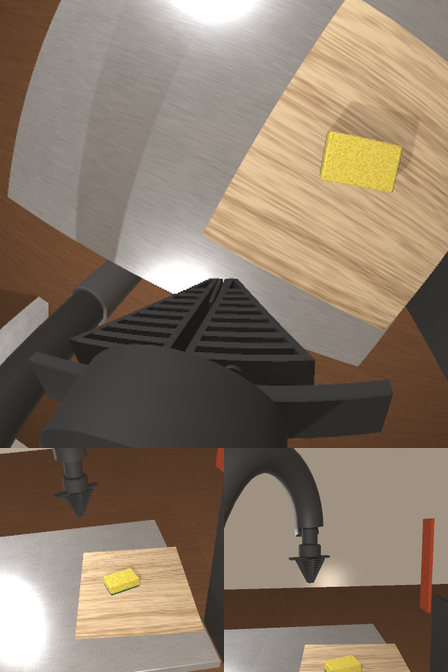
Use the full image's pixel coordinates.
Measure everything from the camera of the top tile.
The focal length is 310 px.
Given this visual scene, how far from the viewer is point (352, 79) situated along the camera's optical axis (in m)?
0.37

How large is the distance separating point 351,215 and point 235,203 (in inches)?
6.82

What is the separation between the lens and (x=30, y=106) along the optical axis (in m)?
0.48

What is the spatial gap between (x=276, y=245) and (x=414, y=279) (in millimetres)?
239

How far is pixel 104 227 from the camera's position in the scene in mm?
522

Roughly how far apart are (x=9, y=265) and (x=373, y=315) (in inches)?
78.99

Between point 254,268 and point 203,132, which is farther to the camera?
point 254,268

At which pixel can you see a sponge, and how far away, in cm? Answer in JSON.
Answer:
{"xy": [360, 162], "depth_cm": 36.8}

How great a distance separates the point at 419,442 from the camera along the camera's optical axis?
149.7cm

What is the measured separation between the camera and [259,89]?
0.40 m

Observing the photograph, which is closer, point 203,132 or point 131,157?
point 203,132

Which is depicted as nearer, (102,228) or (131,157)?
(131,157)

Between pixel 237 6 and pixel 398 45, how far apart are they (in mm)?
237

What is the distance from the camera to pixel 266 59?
1.266 feet

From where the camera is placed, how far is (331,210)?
430mm

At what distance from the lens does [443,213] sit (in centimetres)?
39.2

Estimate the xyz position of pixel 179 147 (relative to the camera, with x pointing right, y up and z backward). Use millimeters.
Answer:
(-68, 113, -451)

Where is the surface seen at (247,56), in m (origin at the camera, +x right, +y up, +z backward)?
(0.023, 0.234, -0.390)
